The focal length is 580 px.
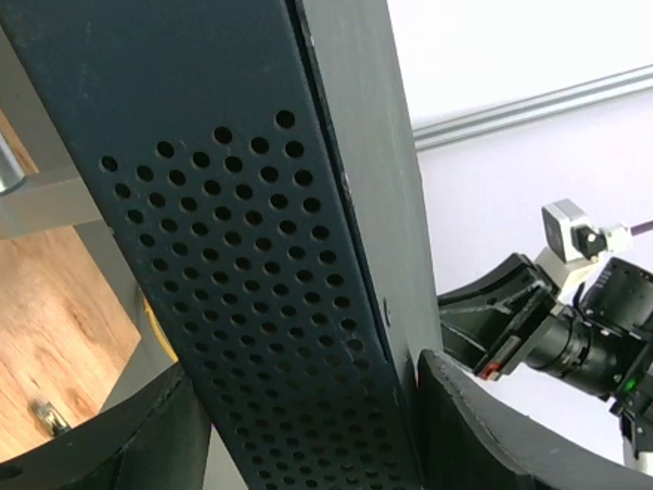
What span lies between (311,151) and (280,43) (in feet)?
0.054

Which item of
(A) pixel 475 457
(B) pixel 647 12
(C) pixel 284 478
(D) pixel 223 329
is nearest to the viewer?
(A) pixel 475 457

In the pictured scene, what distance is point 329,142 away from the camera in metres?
0.093

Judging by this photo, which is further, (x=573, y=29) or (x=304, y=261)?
(x=573, y=29)

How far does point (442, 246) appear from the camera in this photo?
97.1cm

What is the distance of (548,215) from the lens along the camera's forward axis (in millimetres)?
492

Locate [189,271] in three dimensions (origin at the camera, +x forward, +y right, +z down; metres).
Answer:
(0.107, -0.025, 0.005)

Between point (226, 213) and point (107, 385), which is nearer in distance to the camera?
point (226, 213)

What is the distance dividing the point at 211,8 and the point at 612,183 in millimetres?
967

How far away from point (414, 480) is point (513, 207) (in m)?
0.878

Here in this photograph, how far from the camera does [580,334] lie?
0.504 metres

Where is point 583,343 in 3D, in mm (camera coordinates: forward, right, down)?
(504, 223, 86)

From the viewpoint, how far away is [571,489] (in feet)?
0.205

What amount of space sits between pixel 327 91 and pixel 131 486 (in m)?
0.066

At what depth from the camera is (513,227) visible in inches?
37.37

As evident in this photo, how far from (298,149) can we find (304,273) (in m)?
0.023

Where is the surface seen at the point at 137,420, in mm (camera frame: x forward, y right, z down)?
(94, -32, 29)

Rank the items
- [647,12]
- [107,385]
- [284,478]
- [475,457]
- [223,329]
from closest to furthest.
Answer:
[475,457]
[223,329]
[284,478]
[107,385]
[647,12]

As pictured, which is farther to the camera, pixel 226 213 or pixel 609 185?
pixel 609 185

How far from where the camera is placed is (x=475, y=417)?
0.096 metres

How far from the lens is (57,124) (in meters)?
0.093

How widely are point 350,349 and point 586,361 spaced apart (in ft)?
1.507

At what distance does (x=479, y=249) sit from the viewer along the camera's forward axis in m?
0.956
